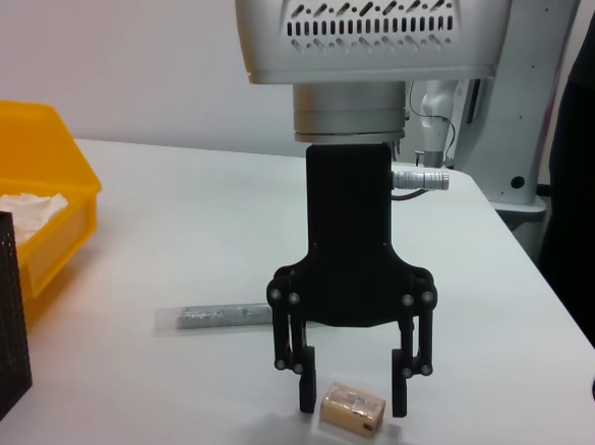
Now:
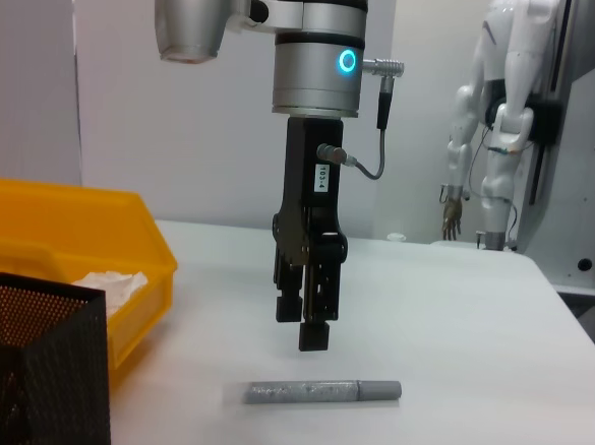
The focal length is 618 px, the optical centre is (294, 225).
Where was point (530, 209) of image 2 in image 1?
[467, 128]
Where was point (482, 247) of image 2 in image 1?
[421, 166]
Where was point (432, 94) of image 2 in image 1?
hidden
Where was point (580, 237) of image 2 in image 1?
[514, 155]
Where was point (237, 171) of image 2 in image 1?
[167, 85]
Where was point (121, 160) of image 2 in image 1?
[37, 71]
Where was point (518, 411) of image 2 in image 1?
[455, 327]
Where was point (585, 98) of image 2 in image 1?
[525, 13]
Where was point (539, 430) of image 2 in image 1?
[475, 344]
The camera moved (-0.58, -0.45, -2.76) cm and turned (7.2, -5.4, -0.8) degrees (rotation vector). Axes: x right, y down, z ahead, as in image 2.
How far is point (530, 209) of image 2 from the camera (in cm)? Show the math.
Match in image 1: (467, 128)
Lens distortion: small
With the camera's turn undone = (467, 128) rotated by (-7.2, 5.4, 0.8) degrees = (530, 208)
Parallax in y = 208 - 209 = -1 px, too small to triangulate
Depth by eye ~ 204.2 cm
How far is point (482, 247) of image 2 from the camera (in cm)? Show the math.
Match in image 1: (421, 166)
Lens distortion: small
With the camera's turn undone = (421, 166) rotated by (-7.2, 5.4, 0.8) degrees = (483, 246)
Parallax in x = 483 - 482 = 1 px, too small to triangulate
Depth by eye ~ 189.5 cm
